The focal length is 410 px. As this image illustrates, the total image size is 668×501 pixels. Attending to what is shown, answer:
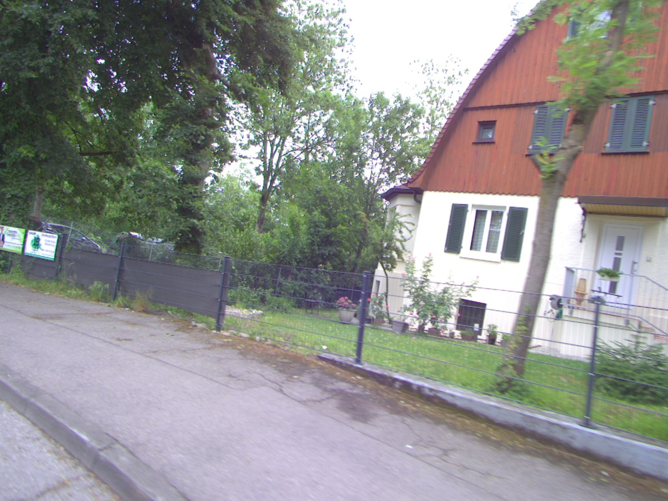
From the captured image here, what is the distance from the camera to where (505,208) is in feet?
38.6

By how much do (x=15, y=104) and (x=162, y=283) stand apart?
18.5 feet

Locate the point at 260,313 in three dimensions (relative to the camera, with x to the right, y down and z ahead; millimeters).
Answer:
(-1849, 1551, 10593)

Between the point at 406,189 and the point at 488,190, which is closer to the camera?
the point at 488,190

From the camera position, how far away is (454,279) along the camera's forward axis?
391 inches

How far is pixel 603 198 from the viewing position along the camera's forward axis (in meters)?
9.16

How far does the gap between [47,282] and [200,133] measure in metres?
3.91

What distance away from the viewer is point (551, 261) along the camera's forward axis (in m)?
4.25

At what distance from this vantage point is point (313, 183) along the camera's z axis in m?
17.0

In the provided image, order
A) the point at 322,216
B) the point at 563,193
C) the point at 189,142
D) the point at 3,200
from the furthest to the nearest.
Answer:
the point at 322,216, the point at 3,200, the point at 189,142, the point at 563,193

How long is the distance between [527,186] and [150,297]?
9.76m

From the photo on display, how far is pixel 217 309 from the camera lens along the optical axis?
646cm

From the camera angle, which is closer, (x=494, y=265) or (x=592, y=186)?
(x=592, y=186)

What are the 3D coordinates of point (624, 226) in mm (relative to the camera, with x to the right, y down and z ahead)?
(7303, -587, 9895)

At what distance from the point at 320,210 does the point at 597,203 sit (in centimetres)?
968

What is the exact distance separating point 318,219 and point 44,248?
31.6 feet

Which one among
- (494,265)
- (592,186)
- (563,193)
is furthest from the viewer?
(494,265)

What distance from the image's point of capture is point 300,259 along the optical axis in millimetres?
16924

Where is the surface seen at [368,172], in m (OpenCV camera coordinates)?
(1.62, -3.48, 19.14)

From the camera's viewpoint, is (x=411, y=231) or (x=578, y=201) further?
(x=411, y=231)

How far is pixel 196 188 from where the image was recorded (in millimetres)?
8245

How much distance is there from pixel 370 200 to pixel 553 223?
14671 millimetres

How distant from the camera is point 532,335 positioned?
4214 millimetres
